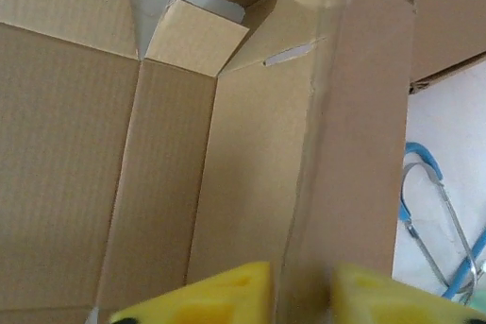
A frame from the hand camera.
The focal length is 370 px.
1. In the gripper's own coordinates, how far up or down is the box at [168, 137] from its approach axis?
You'd move 2.3 cm down.
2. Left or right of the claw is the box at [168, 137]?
Confirmed: left.
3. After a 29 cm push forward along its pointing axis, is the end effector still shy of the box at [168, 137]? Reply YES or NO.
NO
